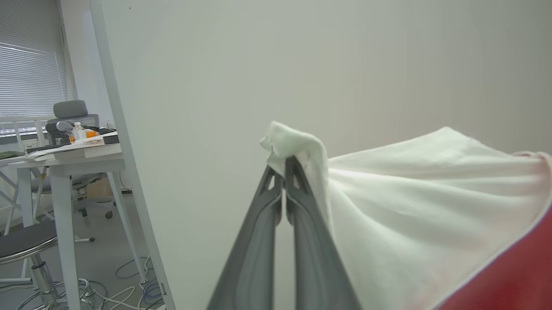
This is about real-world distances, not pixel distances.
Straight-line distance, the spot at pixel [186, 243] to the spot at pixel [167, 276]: 9.2 centimetres.
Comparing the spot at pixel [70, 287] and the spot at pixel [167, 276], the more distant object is the spot at pixel [70, 287].
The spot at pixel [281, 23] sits 38.4 centimetres from the camera.
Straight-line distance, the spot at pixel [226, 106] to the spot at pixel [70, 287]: 78.4 centimetres.
